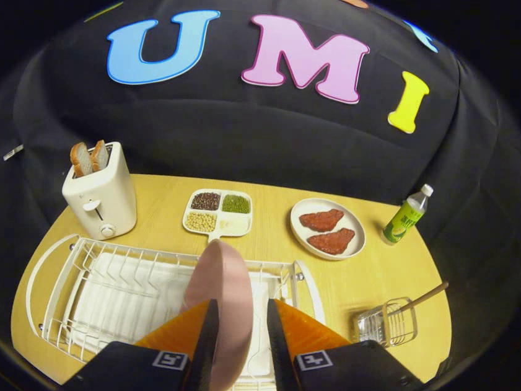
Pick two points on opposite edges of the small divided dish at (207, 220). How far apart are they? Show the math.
Real size ≈ 16.4 cm
Edge pixels: (183, 215), (252, 215)
Size in pixels = 252 - 183 = 69 px
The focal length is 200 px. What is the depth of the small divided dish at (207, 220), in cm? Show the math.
Distance = focal length * real size / size in pixels = 200 * 16.4 / 69 = 47.5 cm
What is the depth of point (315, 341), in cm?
8.4
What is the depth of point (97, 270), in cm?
32.4
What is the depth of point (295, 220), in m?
0.489
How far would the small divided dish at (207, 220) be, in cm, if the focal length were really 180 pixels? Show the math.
Distance = focal length * real size / size in pixels = 180 * 16.4 / 69 = 42.8 cm
